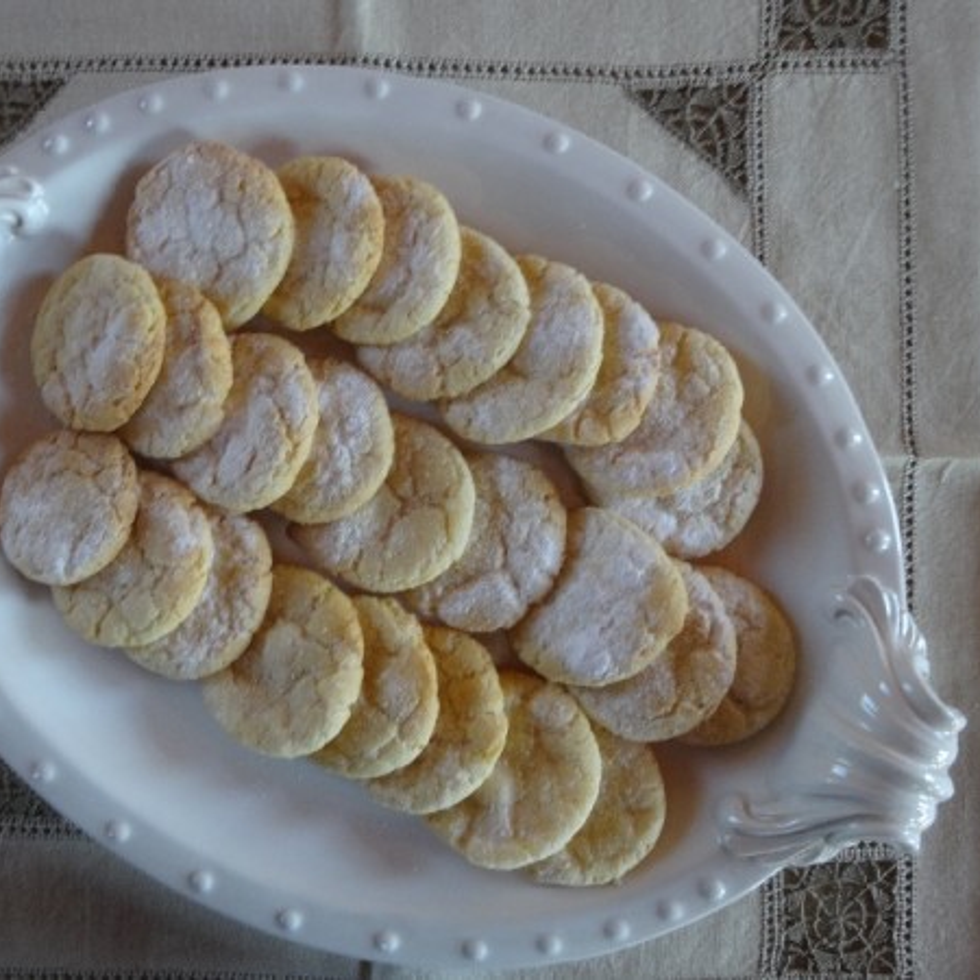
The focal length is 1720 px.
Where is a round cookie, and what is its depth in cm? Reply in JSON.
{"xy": [528, 780], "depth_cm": 60.9}
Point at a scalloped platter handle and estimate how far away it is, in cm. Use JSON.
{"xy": [859, 748], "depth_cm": 57.7}
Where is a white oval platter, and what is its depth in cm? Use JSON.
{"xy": [299, 815], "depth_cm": 61.9}
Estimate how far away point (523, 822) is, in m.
0.60
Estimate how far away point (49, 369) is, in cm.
59.9
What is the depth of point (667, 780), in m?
0.62
